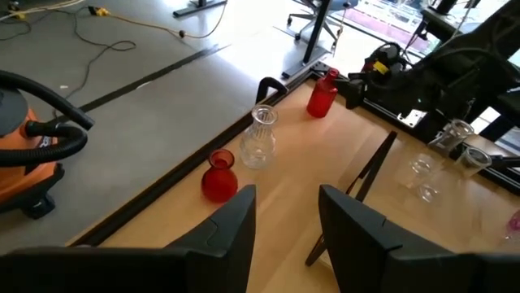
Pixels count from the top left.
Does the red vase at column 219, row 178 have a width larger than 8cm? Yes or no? no
